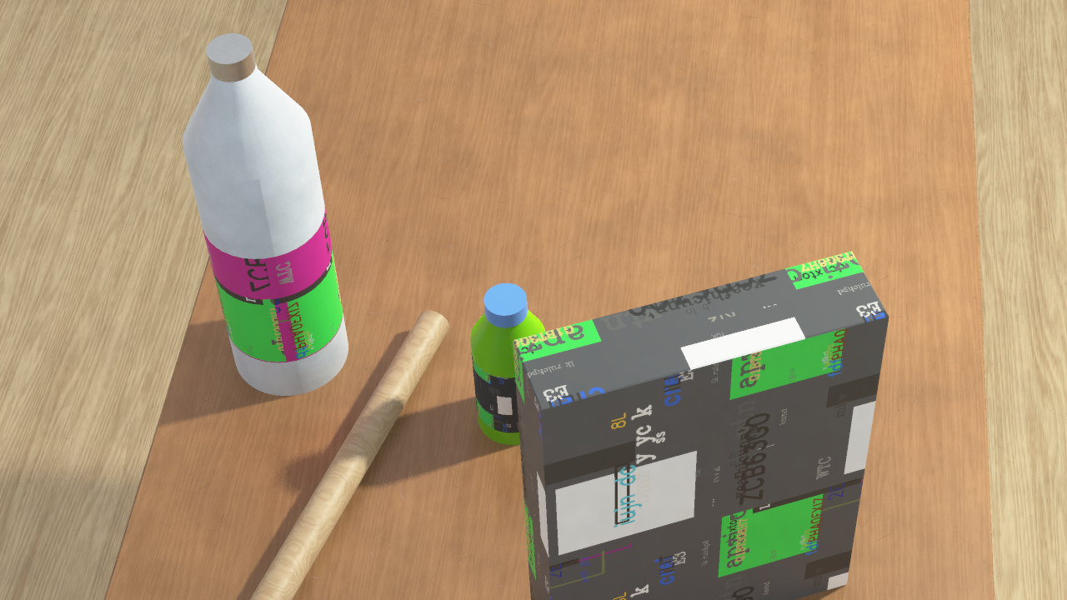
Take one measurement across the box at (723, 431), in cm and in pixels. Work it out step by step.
Actual size: about 22.0 cm
Edge pixels: (520, 446), (872, 421)
Size in pixels = sqrt((872 - 520)^2 + (446 - 421)^2) = 353 px
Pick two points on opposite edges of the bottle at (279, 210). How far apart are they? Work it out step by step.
Actual size: about 8.6 cm
Edge pixels: (202, 226), (324, 202)
Size in pixels = sqrt((324 - 202)^2 + (226 - 202)^2) = 124 px
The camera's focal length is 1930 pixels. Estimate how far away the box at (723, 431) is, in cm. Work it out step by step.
Distance from the camera = focal length * actual size / size in pixels = 1930 * 22.0 / 353 = 120.3 cm
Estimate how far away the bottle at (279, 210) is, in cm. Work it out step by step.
Distance from the camera = focal length * actual size / size in pixels = 1930 * 8.6 / 124 = 133.9 cm
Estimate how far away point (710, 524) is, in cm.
122.7
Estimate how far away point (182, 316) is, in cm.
277.8
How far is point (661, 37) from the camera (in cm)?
171.5
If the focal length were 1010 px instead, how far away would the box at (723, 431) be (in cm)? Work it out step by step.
Distance from the camera = focal length * actual size / size in pixels = 1010 * 22.0 / 353 = 62.9 cm
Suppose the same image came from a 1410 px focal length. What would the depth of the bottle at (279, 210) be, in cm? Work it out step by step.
Distance from the camera = focal length * actual size / size in pixels = 1410 * 8.6 / 124 = 97.8 cm
